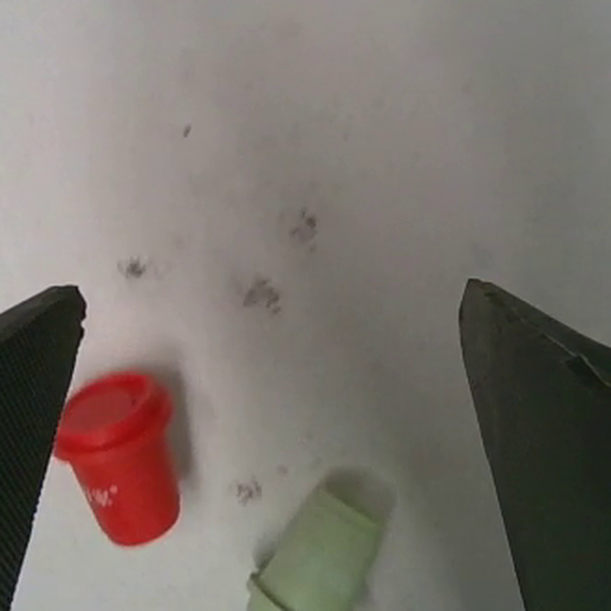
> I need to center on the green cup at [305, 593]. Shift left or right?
From what I can see, right.
